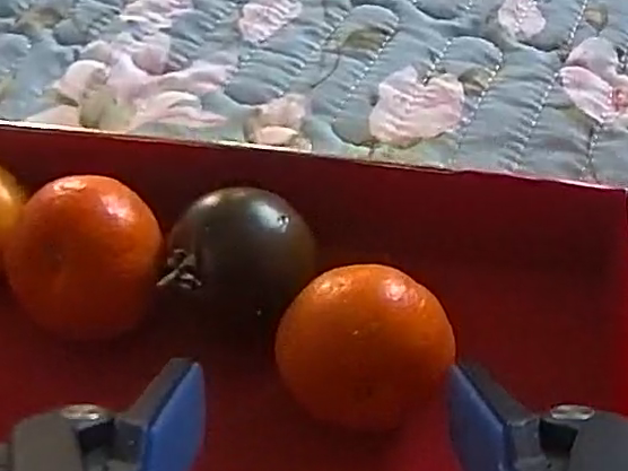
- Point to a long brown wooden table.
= Not in view
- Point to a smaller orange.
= (366, 345)
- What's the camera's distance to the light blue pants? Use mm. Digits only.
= Can't see any light blue pants
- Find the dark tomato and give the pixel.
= (244, 253)
